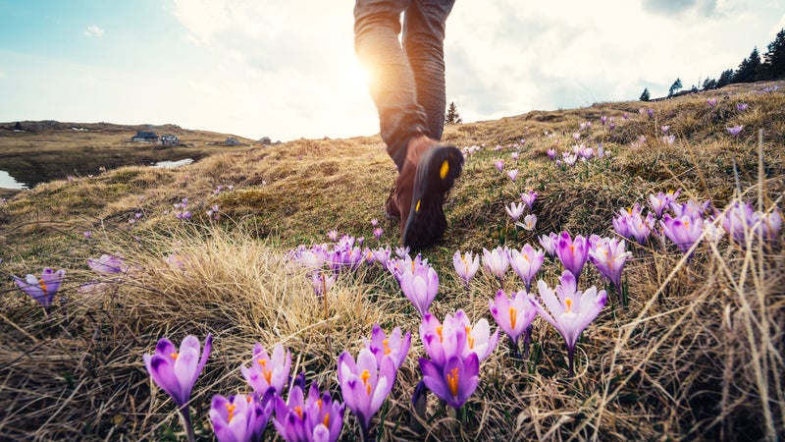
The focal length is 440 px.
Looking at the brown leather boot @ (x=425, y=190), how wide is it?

around 125 millimeters

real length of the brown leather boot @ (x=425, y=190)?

around 270 millimeters

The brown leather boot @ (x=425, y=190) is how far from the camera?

around 1001 millimeters

